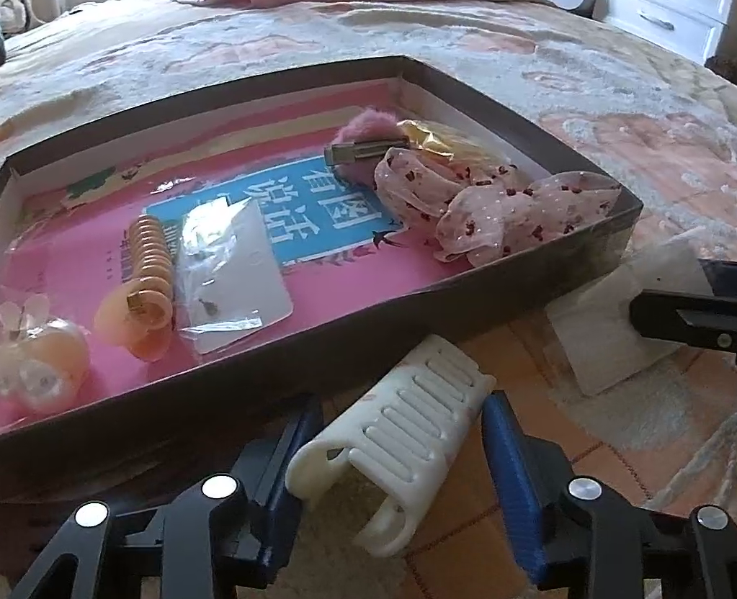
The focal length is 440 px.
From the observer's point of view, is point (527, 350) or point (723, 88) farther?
point (723, 88)

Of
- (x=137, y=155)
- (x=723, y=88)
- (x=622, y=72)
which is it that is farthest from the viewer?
(x=723, y=88)

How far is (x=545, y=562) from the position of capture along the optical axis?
6.0 centimetres

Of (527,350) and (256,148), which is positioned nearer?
(527,350)

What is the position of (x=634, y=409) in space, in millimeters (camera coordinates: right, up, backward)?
(94, -40, -134)

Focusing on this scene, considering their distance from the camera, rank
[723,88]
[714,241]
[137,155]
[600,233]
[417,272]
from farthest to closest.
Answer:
[723,88] → [137,155] → [714,241] → [417,272] → [600,233]

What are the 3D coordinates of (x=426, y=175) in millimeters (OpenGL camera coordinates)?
(25, 54, -187)

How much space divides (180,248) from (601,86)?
1.489ft

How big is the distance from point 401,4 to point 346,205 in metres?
0.69

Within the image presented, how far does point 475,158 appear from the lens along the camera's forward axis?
21.3cm

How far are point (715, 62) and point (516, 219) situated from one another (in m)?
1.49

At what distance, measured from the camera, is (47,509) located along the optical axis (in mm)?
106

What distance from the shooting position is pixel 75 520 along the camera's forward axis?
65 millimetres

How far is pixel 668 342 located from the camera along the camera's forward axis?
14.4 centimetres

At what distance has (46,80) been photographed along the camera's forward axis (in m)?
0.44

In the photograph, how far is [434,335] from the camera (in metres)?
0.14

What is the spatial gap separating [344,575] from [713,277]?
0.569 ft

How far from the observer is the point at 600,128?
319 millimetres

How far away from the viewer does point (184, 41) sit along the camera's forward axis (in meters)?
0.48

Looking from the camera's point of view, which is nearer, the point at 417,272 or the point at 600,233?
the point at 600,233

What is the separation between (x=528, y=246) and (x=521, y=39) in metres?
0.47

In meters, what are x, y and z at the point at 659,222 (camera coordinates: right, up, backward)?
(0.175, 0.047, -0.224)

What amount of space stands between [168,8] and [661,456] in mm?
1044
